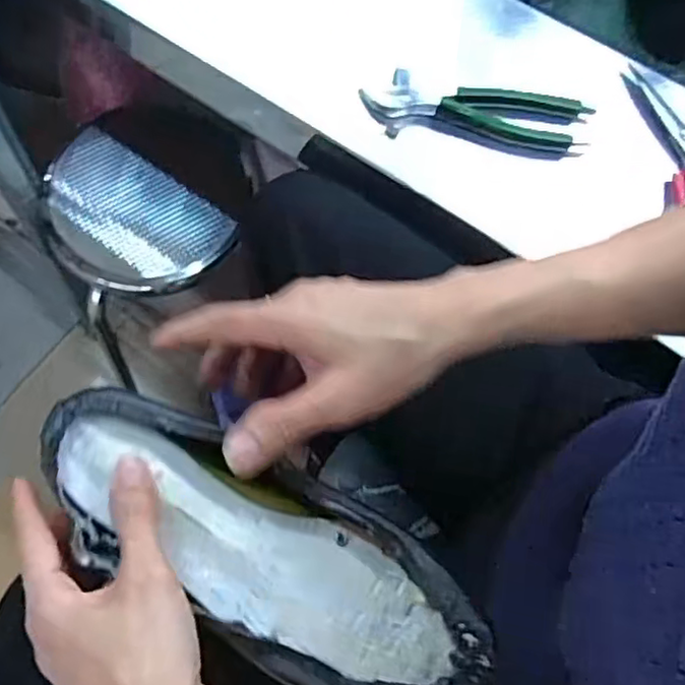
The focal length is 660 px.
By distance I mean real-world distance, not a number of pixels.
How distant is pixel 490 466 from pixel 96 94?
2.711 ft

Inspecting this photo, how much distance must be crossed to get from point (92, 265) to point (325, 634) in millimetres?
625

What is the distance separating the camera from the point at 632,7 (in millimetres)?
650

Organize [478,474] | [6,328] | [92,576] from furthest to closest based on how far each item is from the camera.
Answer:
[6,328], [478,474], [92,576]

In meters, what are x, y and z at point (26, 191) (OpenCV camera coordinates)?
(-0.402, -0.191, 0.788)

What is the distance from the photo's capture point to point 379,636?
31.3 centimetres

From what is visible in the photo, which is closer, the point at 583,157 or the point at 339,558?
the point at 339,558

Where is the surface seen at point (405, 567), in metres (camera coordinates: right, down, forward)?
(0.028, 0.107, 0.323)

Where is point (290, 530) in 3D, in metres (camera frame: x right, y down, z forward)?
(-0.026, 0.090, 0.317)

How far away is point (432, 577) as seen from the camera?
1.073ft

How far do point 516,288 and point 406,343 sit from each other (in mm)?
60

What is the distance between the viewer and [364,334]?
0.977 feet

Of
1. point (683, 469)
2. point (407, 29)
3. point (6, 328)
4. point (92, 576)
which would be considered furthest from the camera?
point (6, 328)

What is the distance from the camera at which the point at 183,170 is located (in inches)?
42.79

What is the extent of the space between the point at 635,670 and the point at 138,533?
19.2 cm

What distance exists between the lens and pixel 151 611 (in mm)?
261

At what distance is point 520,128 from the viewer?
0.564 m

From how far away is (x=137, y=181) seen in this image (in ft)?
2.667

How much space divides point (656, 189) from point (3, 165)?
0.690 metres

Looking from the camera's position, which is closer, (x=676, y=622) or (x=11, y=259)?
(x=676, y=622)

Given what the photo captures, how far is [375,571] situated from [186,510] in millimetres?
94

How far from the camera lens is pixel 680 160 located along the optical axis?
1.850 ft

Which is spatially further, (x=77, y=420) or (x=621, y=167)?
(x=621, y=167)
